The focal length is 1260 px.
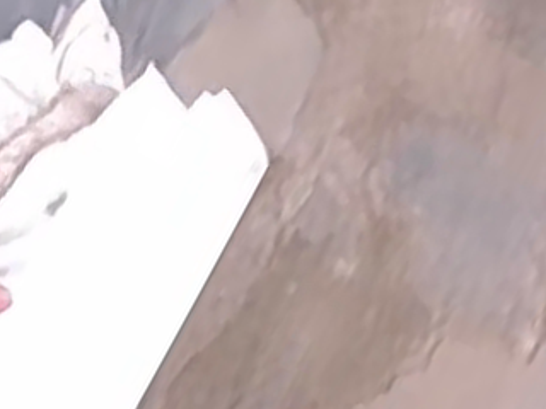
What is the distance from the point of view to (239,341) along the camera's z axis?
1.352 meters

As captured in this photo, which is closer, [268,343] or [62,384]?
[62,384]

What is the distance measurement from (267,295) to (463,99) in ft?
1.076

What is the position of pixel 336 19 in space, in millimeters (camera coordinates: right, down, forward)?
(71, -211, 1470)

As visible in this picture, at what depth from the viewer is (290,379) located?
4.449 ft

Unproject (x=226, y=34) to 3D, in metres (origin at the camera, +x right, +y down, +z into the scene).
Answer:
(-0.053, -0.188, 1.414)

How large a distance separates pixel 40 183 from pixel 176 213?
0.074 m

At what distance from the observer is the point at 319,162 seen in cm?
142.7

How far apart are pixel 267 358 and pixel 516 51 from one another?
0.465 m

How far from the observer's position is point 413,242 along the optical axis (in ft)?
4.652

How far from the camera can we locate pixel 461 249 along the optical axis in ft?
4.670

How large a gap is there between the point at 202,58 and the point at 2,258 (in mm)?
893

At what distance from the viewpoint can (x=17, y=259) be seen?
20.85 inches

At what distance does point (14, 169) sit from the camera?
1.673 feet

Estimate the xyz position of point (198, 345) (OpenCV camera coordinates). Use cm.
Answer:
(-7.9, 15.0, 133.5)

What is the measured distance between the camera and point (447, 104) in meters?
1.475

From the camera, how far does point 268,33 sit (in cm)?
143.5

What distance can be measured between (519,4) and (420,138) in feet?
0.673

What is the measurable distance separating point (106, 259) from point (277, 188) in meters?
0.856
